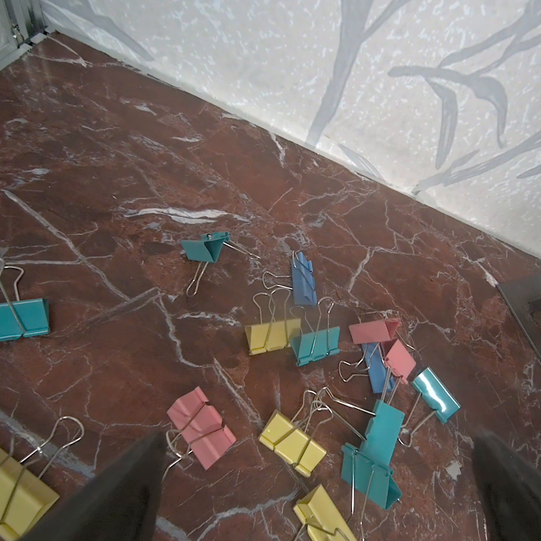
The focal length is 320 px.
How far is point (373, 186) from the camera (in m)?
0.50
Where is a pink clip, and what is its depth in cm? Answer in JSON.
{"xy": [369, 332], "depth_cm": 32.5}
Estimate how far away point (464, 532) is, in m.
0.29
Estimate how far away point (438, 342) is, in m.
0.40
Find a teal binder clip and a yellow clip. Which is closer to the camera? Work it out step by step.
Teal binder clip: at (17, 318), depth ≈ 22.1 cm
Yellow clip: at (282, 437), depth ≈ 25.8 cm
Comparison: 22.1 < 25.8
Answer: teal binder clip
